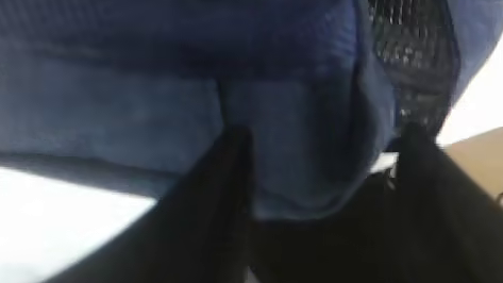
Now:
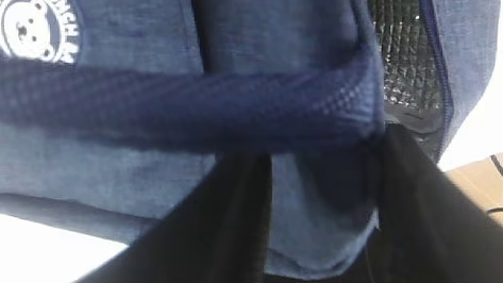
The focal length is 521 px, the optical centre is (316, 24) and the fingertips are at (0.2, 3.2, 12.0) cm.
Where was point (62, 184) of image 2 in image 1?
[83, 142]
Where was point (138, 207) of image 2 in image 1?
[153, 161]
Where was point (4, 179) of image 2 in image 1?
[31, 138]
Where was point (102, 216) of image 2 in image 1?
[120, 173]
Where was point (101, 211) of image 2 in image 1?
[120, 167]
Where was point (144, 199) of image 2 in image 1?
[157, 153]
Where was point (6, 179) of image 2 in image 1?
[33, 138]
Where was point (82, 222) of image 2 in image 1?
[102, 181]
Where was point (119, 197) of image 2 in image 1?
[136, 152]
